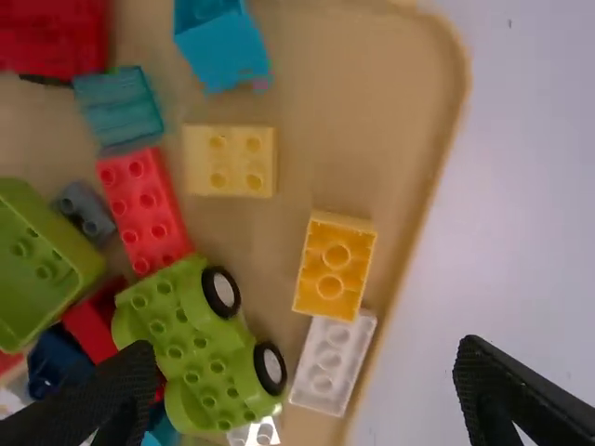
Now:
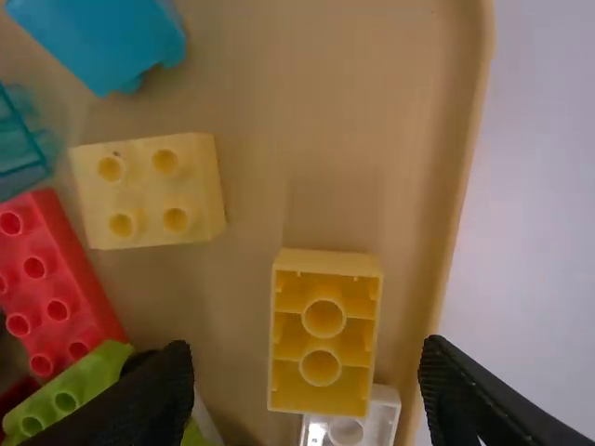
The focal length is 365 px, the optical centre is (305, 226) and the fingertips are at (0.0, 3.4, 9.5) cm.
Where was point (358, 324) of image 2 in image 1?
[357, 263]
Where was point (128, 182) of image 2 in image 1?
[227, 155]
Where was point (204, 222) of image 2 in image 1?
[271, 186]
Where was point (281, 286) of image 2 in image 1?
[312, 231]
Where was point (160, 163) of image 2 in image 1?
[250, 145]
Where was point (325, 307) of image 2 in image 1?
[338, 249]
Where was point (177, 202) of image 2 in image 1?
[256, 171]
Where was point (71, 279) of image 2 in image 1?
[168, 211]
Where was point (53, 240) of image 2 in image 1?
[160, 184]
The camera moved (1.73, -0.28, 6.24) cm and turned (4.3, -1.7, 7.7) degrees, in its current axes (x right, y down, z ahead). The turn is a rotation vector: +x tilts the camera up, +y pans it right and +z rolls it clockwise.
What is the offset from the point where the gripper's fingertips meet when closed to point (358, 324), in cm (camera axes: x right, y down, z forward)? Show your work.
Match in image 1: (357, 263)
Lens distortion: small
Corrected for the turn = (357, 263) rotated by (-4.3, 1.7, -7.7) degrees = (375, 283)
Parallax in y = 283 − 324 = -41 px
Pixels from centre = 283 − 226 = 57 px
Depth = (focal length × move down − pixels from centre × move ahead) / parallax = (365 × (-0.28) − 57 × 6.24) / (-41) = (-102.2 − 355.68) / (-41) = -457.88 / (-41) = 11.2 cm
Right of the camera = (x − centre x) × depth / focal length = (358 − 305) × 11.2 / 365 = 1.6 cm
Down from the camera = (y − centre y) × depth / focal length = (324 − 226) × 11.2 / 365 = 3.0 cm
From the fingertips = (right, down, depth) − fingertips = (1.6, 3.0, 11.2) − (0.0, 3.4, 9.5) = (1.6, -0.4, 1.7) cm
Between the fingers? no
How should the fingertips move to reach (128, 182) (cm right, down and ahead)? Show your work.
Match in image 1: (227, 155)
Lens distortion: small
Corrected for the turn = (227, 155) rotated by (-4.3, 1.7, -7.7) degrees = (232, 193)
Parallax in x = 232 − 128 = 104 px
Pixels from centre = 232 − 305 = -73 px
Depth = (focal length × move right − pixels from centre × move ahead) / parallax = (365 × 1.73 − (-73) × 6.24) / 104 = (631.45 − (-455.52)) / 104 = 1086.97 / 104 = 10.5 cm
Right of the camera = (x − centre x) × depth / focal length = (128 − 305) × 10.5 / 365 = -5.1 cm
Down from the camera = (y − centre y) × depth / focal length = (182 − 226) × 10.5 / 365 = -1.3 cm
From the fingertips = (right, down, depth) − fingertips = (-5.1, -1.3, 10.5) − (0.0, 3.4, 9.5) = (-5.1, -4.7, 1.0) cm
Between the fingers? no
